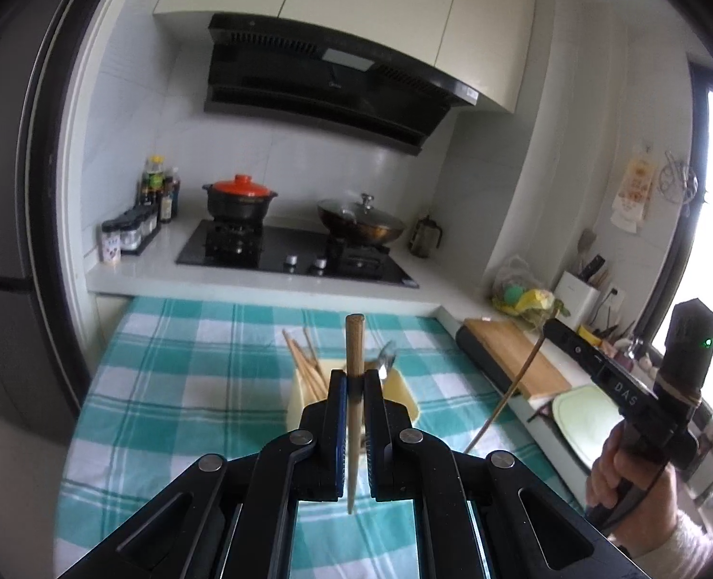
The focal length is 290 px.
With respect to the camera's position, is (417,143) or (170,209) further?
(417,143)

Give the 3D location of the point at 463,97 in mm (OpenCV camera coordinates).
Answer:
(367, -661, 806)

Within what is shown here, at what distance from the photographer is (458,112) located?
1167 millimetres

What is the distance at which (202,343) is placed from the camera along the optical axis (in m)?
0.545

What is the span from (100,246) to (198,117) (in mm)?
648

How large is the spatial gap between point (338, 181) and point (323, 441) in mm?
1235

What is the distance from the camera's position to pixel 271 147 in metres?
1.053

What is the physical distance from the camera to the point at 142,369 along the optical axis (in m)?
0.426

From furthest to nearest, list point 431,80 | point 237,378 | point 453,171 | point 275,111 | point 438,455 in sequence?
point 453,171 > point 275,111 > point 431,80 > point 237,378 > point 438,455

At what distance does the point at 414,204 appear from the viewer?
135.4 centimetres

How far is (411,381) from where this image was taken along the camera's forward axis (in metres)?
0.625

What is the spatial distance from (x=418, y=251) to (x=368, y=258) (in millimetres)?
406

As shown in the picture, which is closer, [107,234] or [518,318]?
[107,234]

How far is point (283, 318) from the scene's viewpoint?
2.291 ft

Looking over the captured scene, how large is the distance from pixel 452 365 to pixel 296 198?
89.4 cm

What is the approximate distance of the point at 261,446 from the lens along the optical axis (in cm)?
38.7

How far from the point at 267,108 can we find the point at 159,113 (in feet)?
1.450

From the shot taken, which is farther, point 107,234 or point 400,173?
point 400,173

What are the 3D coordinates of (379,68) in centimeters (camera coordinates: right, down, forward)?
(7.9, -72.8, 77.0)

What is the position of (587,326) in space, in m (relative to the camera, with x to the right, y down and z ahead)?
(0.859, 0.123, 0.843)

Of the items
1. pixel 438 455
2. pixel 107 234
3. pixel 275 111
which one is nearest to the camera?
pixel 438 455

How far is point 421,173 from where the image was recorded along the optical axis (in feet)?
4.245

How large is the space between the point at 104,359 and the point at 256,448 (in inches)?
13.96
